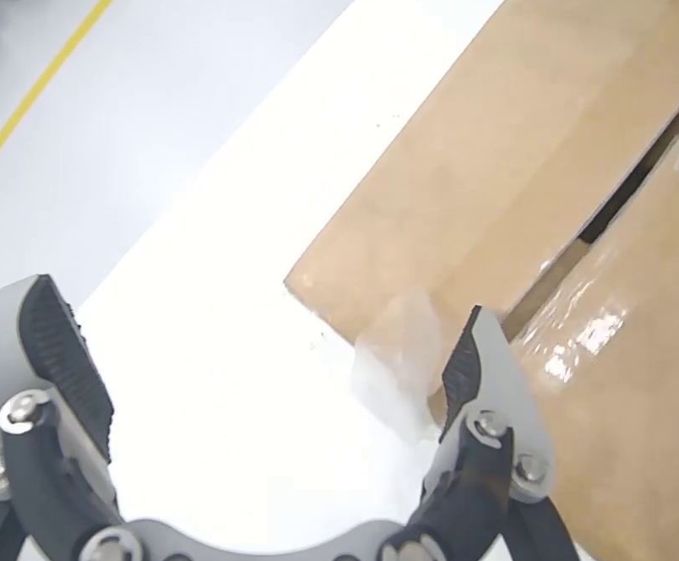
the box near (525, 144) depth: 24.5cm
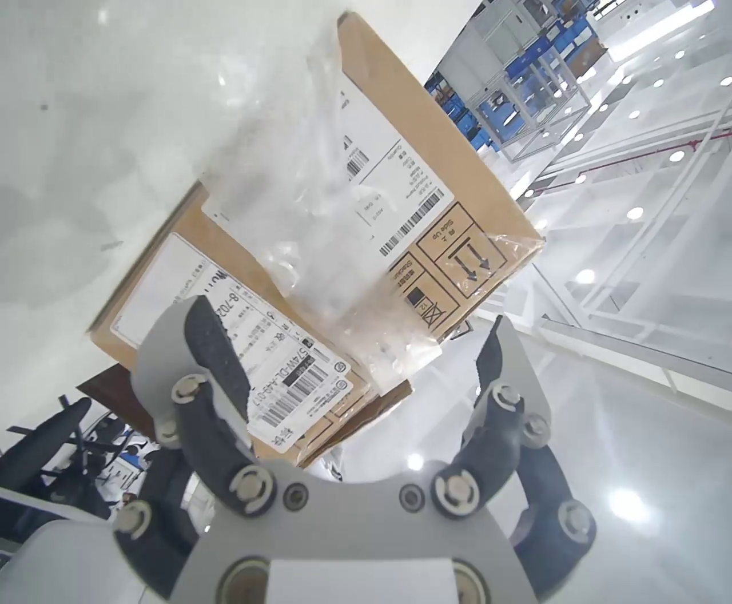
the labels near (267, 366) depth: 17.2cm
